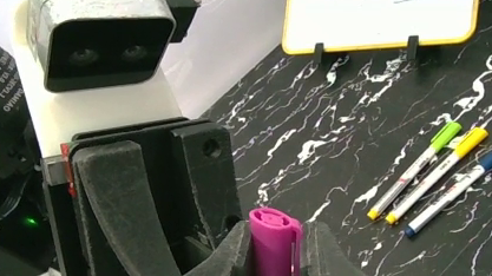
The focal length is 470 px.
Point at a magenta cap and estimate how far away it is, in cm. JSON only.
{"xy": [275, 231], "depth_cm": 12.6}
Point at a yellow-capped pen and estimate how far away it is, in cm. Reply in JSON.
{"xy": [477, 135], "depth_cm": 48.1}
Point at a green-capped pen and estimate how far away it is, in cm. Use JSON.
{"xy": [448, 132], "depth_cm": 50.1}
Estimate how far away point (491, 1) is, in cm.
62.4
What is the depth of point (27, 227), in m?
0.266
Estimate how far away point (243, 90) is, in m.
0.768
